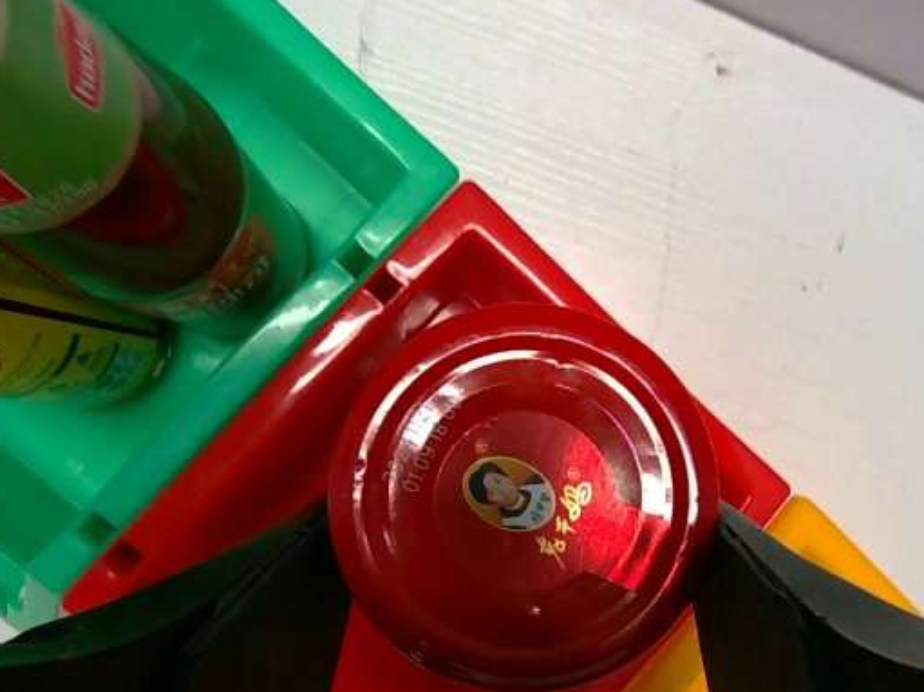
**Would you mind estimating how wide the red-lidded jar is? Answer in a sentence.**
For the red-lidded jar, the width is 2.3 inches.

**Estimate the distance from the camera to the red-lidded jar. Answer in a sentence.**
The image puts the red-lidded jar at a depth of 4.3 inches.

